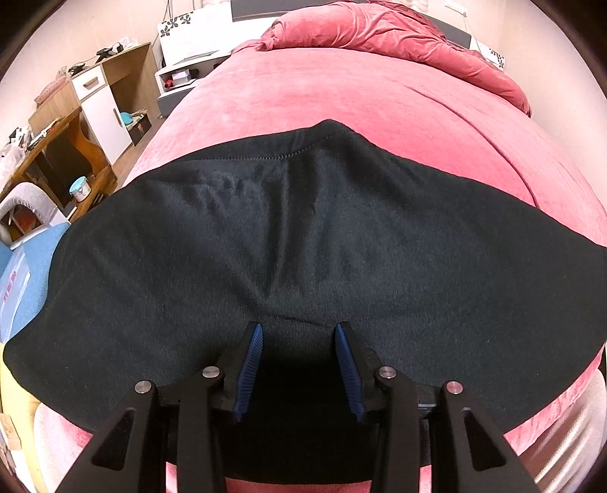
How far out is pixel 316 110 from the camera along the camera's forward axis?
256mm

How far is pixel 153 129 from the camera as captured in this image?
4.283 ft

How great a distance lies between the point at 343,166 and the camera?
0.506 ft

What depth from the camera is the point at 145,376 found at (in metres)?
0.097

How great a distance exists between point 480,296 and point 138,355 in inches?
8.43

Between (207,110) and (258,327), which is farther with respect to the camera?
(207,110)

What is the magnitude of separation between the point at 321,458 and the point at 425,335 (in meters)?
0.085

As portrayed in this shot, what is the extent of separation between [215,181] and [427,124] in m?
0.296

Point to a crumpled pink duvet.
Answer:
[398, 34]

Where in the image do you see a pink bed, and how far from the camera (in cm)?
(341, 99), 27.9 cm

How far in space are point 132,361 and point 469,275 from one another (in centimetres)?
21.5

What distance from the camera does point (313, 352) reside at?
10.9 cm

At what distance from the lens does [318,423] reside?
0.094m

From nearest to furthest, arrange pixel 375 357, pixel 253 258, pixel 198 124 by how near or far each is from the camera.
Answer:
pixel 375 357
pixel 253 258
pixel 198 124

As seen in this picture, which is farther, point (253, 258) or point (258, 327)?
point (253, 258)

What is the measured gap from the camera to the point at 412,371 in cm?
10.3

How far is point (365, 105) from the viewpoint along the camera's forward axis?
0.884 ft

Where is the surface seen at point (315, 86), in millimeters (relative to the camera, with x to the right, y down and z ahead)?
(29, -306, 313)

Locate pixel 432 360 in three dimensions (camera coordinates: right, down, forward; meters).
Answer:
(0.073, 0.052, 0.104)
